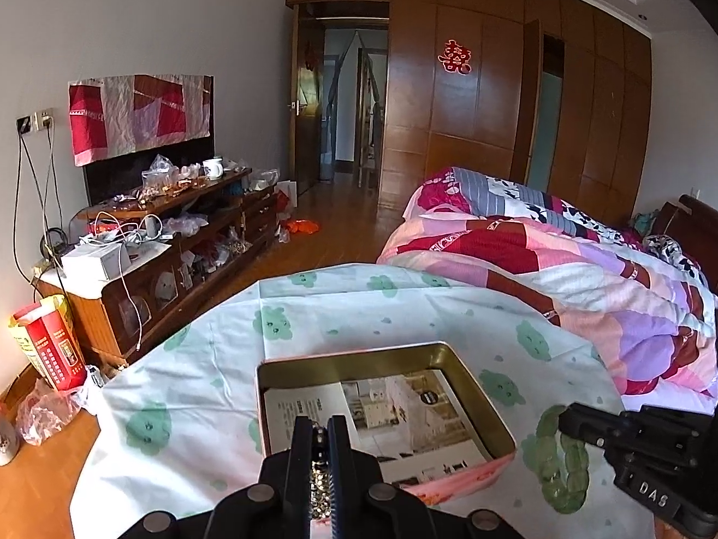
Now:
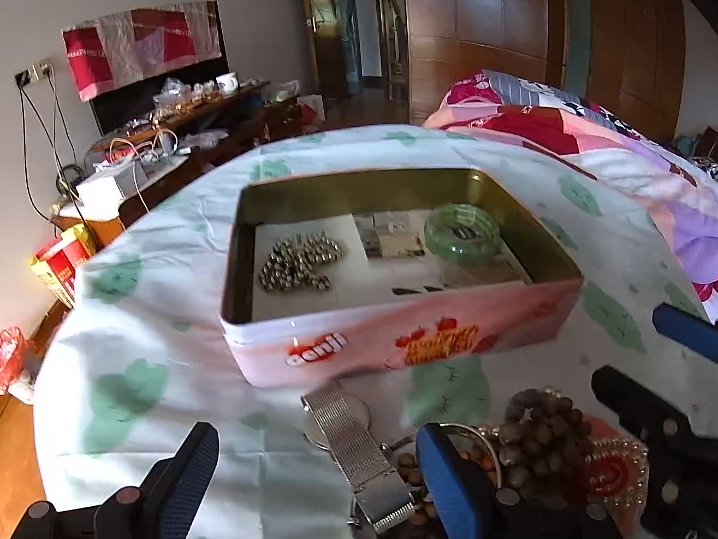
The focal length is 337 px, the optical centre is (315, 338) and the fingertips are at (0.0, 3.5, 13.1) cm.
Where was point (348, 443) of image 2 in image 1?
out of view
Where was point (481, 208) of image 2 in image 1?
[444, 373]
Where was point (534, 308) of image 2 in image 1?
[478, 476]
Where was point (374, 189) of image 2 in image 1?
[360, 363]
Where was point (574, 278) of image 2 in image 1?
[508, 453]
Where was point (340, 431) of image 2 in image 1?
out of view
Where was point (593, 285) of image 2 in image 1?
[532, 435]
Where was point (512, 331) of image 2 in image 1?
[462, 490]
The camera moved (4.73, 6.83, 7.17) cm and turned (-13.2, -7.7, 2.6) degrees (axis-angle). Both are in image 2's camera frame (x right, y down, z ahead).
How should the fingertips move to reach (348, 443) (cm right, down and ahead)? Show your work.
Same point in image 1: out of view, so can't triangulate
Depth by eye ≈ 13.2 cm
Right of the camera ≈ 1.3 cm
Down from the camera ≈ 4.3 cm
Offset = (right, down, depth) - fingertips = (1.3, 4.3, 13.2) - (0.0, 3.5, 13.1) = (1.3, 0.8, 0.1) cm
Would the fingertips close on that exact spot? yes
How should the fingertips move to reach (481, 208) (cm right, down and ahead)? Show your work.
Same point in image 1: (444, 373)
Lens distortion: too large to triangulate
Depth by eye ≈ 25.0 cm
Right of the camera ≈ 14.3 cm
Down from the camera ≈ -11.3 cm
Offset = (right, down, depth) - fingertips = (14.3, -11.3, 25.0) - (0.0, 3.5, 13.1) = (14.3, -14.8, 11.9) cm
Would the fingertips close on that exact spot? no
